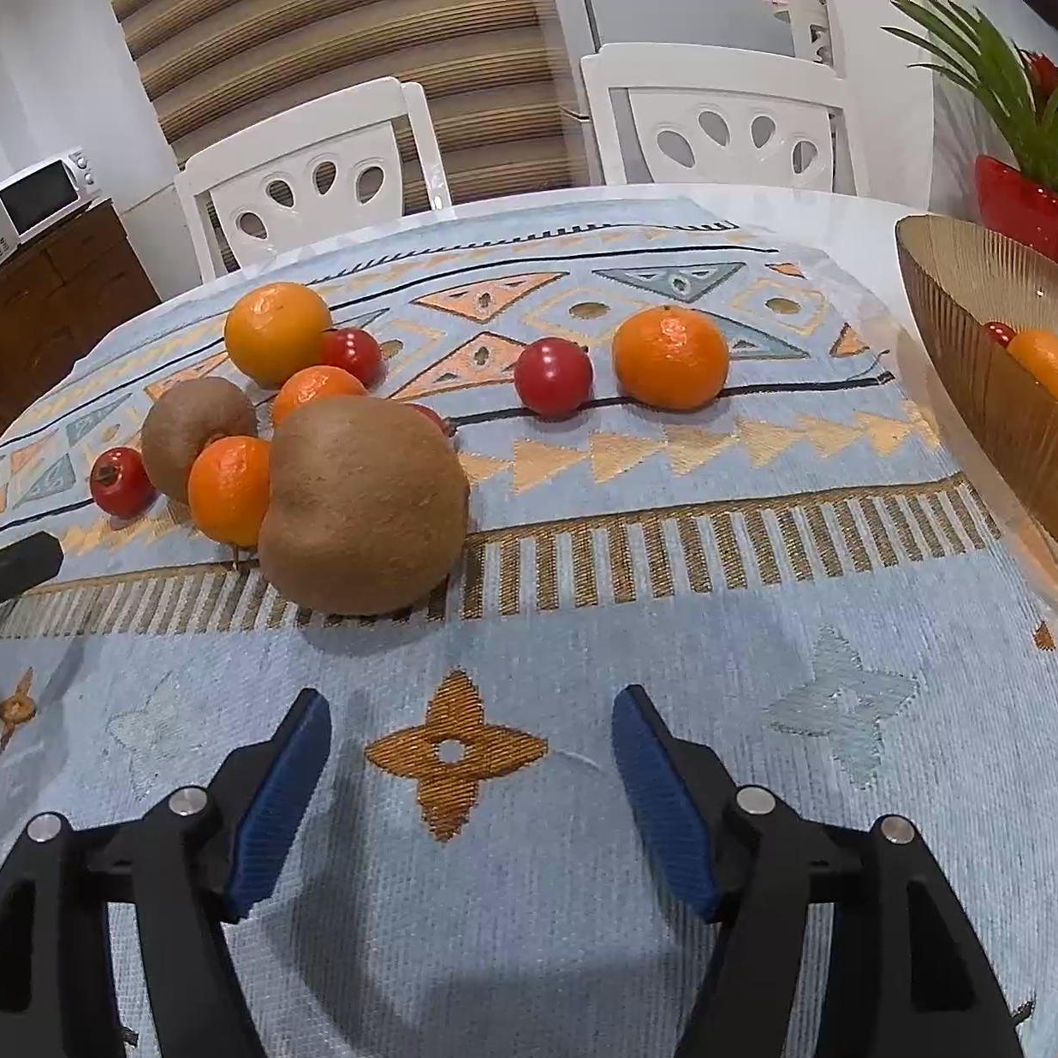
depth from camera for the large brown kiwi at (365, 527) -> 125 mm, roughly.
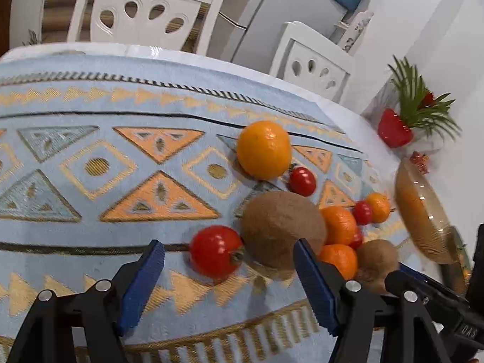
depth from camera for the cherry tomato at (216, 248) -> 116 mm, roughly.
